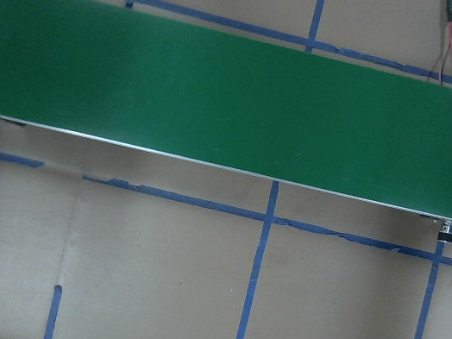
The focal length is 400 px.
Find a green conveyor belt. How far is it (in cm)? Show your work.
Location: (108, 72)
Edges: (219, 165), (248, 40)
Apparent size = sqrt((248 - 219)**2 + (165 - 40)**2) = 128 px
Physical size ~ 14.6 cm
Distance from the camera = focal length * physical size / apparent size = 400 * 14.6 / 128 = 45.6 cm
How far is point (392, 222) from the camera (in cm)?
53.8
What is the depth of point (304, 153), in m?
0.457
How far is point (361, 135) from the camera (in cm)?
46.1
